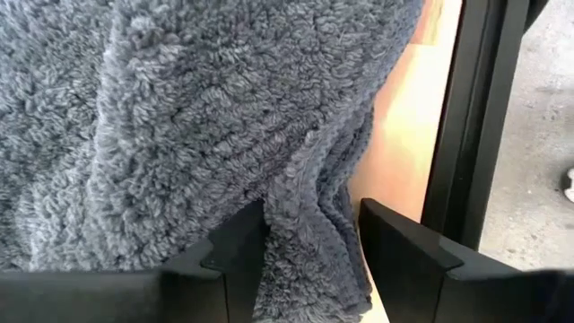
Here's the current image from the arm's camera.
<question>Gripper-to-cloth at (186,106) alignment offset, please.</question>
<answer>left 0.046 meters, then up 0.040 meters</answer>
